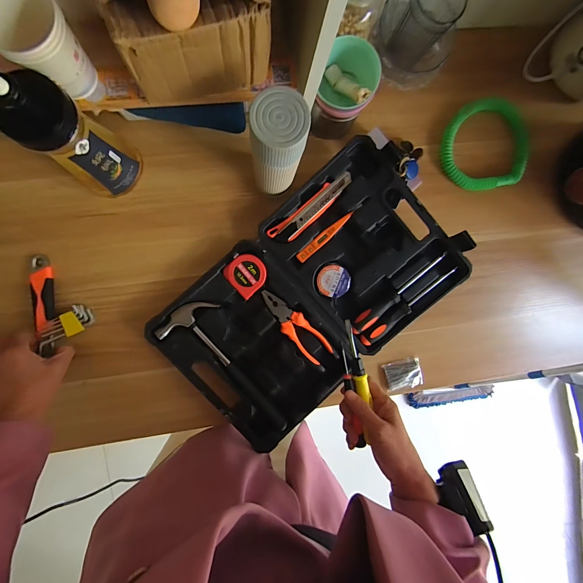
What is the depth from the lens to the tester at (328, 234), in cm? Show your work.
Edge pixels: (298, 260), (353, 212)
Actual span across the view ≈ 11.4 cm
Span in the image = √((353 - 298)² + (260 - 212)²) = 73 px
Focal length ≈ 300 px
Depth = focal length · actual span / span in the image = 300 · 11.4 / 73 = 46.8 cm
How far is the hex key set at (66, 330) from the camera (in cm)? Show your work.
Edge pixels: (36, 351), (90, 309)
Actual span across the view ≈ 10.2 cm
Span in the image = √((90 - 36)² + (351 - 309)²) = 68 px
Depth = focal length · actual span / span in the image = 300 · 10.2 / 68 = 45.0 cm
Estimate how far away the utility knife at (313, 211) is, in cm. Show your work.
Edge pixels: (271, 239), (350, 175)
Actual span across the view ≈ 15.5 cm
Span in the image = √((350 - 271)² + (239 - 175)²) = 102 px
Depth = focal length · actual span / span in the image = 300 · 15.5 / 102 = 45.6 cm
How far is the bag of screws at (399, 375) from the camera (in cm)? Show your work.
Edge pixels: (384, 380), (421, 370)
Actual span across the view ≈ 6.9 cm
Span in the image = √((421 - 384)² + (380 - 370)²) = 38 px
Depth = focal length · actual span / span in the image = 300 · 6.9 / 38 = 54.5 cm
